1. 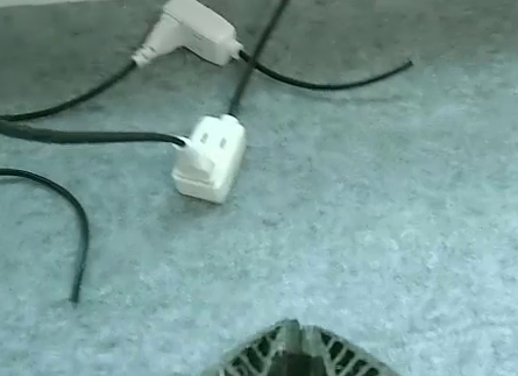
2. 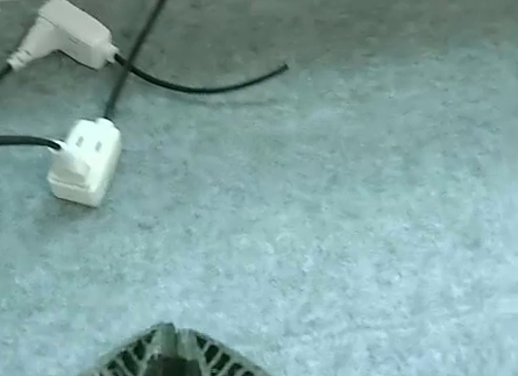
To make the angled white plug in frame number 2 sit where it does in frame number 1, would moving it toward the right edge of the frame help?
yes

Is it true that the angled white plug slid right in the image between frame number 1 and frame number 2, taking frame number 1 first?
no

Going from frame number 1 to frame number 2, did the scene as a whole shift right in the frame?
no

